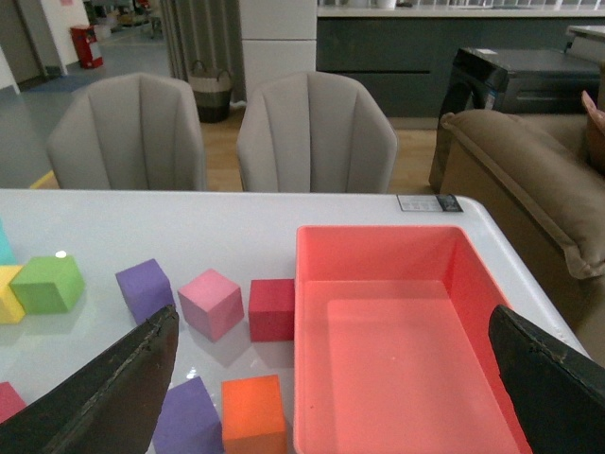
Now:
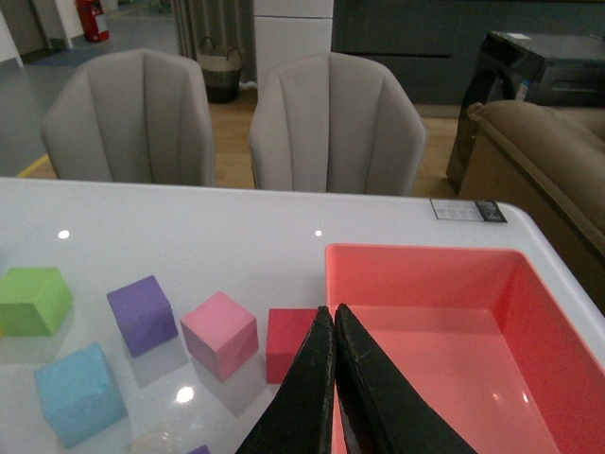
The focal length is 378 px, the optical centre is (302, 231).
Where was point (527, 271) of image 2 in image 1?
[465, 243]
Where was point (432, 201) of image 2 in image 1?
[398, 197]
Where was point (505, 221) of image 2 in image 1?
[461, 211]
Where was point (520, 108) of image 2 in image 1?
[486, 116]
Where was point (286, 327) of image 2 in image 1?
[265, 292]
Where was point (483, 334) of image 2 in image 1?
[435, 300]
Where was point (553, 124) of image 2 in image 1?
[515, 129]
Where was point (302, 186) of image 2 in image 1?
[287, 192]
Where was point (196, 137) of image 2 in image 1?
[188, 149]
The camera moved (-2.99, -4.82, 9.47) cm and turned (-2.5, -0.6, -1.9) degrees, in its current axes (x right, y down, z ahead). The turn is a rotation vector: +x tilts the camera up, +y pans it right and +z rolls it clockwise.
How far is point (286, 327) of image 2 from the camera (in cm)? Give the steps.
Match in image 1: (265, 292)
Lens distortion: small
Corrected for the turn = (265, 292) rotated by (2.5, 0.6, 1.9) degrees = (267, 274)
Parallax in y = 274 - 327 = -53 px
Pixels from centre = 274 - 231 = 43 px
Depth = (focal length × move down - pixels from centre × move ahead) / parallax = (378 × (-4.82) - 43 × 9.47) / (-53) = (-1821.96 - 407.21) / (-53) = -2229.17 / (-53) = 42.1 cm
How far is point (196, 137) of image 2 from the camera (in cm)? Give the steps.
Match in image 1: (188, 149)
Lens distortion: small
Corrected for the turn = (188, 149) rotated by (2.5, 0.6, 1.9) degrees = (194, 128)
Parallax in y = 128 - 137 = -9 px, too small to triangulate
Depth by eye ≈ 96.0 cm
